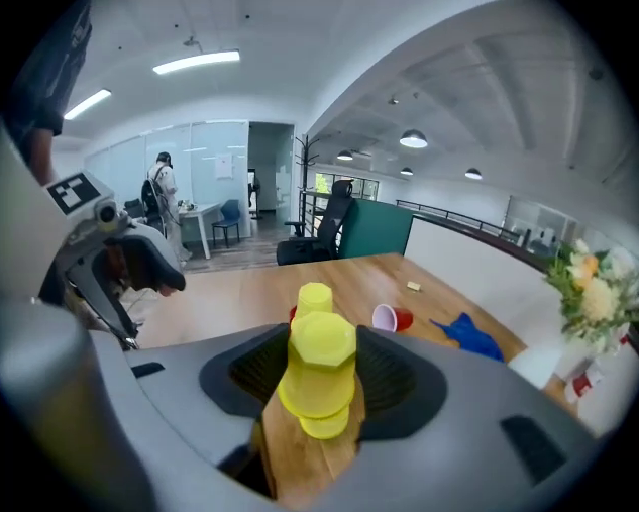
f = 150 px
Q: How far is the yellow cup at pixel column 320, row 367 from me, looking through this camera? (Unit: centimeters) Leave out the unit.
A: 8.4
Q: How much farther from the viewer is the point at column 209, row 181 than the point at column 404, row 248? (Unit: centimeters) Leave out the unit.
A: 160.7
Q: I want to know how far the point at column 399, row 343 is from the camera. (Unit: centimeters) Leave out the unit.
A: 6.3
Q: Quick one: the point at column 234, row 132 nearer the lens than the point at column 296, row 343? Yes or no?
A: No
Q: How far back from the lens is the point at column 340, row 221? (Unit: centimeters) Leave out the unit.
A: 125.4
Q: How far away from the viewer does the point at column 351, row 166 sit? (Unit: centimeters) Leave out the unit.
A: 478.9
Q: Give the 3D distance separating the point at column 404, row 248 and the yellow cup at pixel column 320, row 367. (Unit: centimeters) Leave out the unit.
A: 79.1
